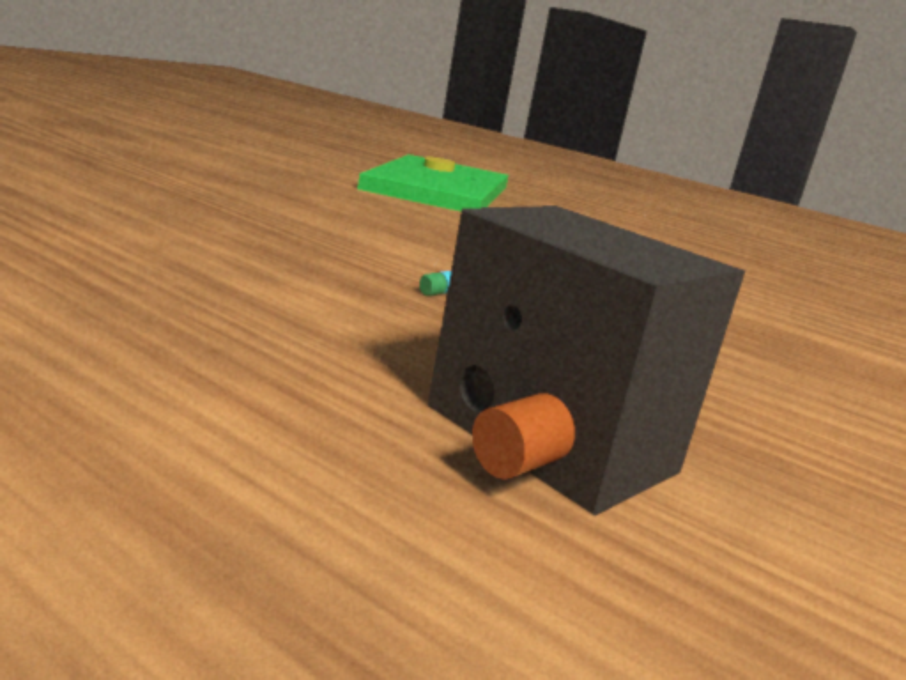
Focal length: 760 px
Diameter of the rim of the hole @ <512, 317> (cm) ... 0.8
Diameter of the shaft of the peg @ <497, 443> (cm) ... 2.0
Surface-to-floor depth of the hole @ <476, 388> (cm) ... 0.6
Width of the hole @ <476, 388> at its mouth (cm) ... 1.6
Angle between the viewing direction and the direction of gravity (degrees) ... 69
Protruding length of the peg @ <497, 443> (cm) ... 2.2
